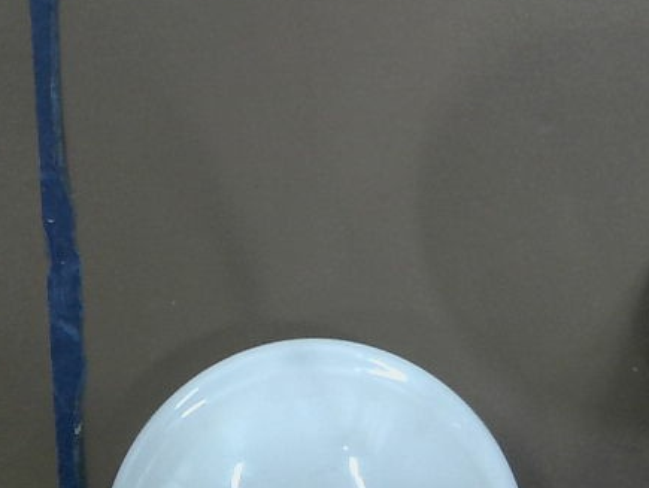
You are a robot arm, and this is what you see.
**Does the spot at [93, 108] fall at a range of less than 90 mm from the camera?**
no

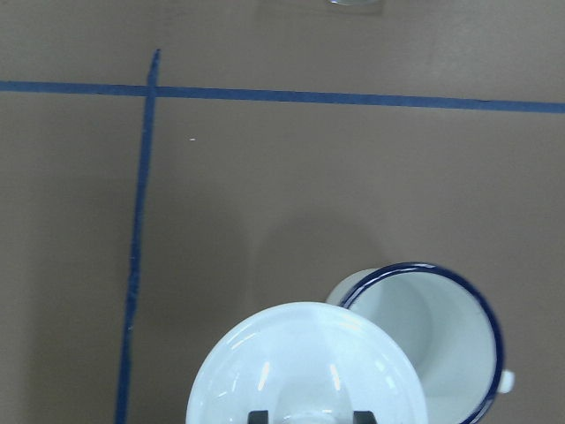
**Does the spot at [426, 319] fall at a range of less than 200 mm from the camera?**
no

